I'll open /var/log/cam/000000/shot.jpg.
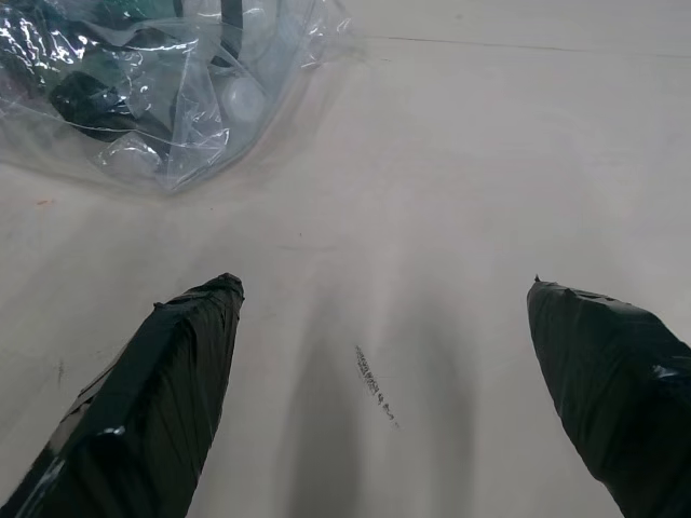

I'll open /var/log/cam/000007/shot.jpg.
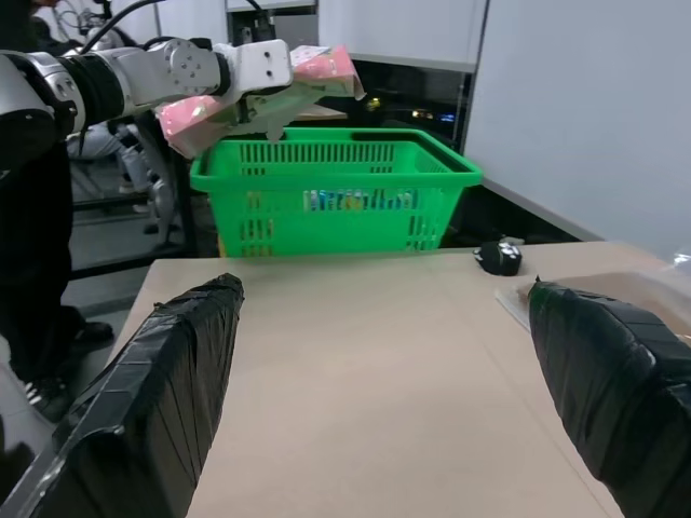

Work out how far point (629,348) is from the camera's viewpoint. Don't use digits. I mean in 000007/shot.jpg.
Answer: Seven centimetres
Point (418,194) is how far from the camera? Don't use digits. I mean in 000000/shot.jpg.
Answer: Nineteen centimetres
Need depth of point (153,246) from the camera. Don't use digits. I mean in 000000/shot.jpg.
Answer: Seventeen centimetres
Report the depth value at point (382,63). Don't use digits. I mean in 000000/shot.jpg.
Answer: Twenty-seven centimetres
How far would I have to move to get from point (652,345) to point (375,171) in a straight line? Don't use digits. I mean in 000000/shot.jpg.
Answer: Fifteen centimetres
